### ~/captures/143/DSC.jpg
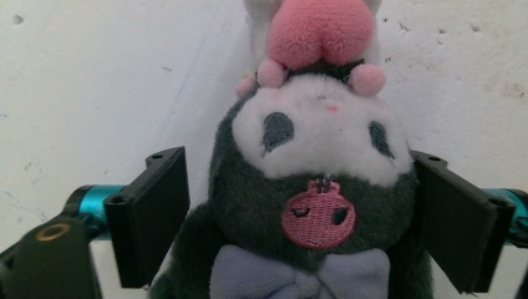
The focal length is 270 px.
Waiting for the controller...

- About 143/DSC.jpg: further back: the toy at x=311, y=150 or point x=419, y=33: point x=419, y=33
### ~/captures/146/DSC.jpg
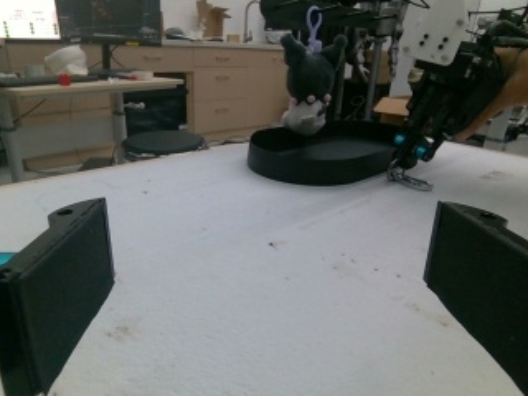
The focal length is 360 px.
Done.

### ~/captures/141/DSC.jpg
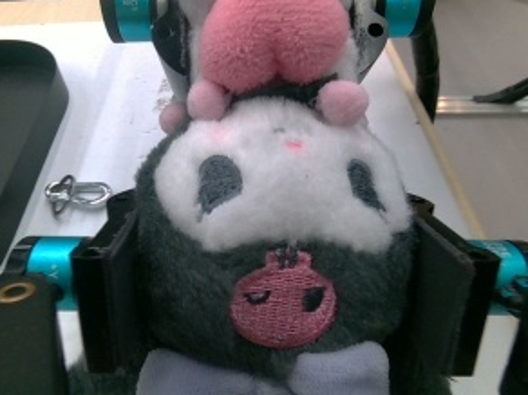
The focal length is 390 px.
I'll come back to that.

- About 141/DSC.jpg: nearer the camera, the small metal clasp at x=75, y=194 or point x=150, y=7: point x=150, y=7
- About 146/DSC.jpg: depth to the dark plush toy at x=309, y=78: 46 cm
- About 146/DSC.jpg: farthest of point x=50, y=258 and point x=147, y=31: point x=147, y=31
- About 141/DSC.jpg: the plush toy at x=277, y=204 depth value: 6 cm
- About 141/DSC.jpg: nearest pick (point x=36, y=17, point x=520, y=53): point x=36, y=17
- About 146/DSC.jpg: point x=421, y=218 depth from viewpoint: 33 cm
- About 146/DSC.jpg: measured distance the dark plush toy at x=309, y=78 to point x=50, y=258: 44 cm
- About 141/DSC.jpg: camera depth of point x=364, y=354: 6 cm
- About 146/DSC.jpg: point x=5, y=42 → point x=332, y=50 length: 149 cm
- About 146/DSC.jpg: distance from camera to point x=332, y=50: 47 cm
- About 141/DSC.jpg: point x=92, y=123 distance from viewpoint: 32 cm
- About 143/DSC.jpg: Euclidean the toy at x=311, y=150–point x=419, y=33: 10 cm
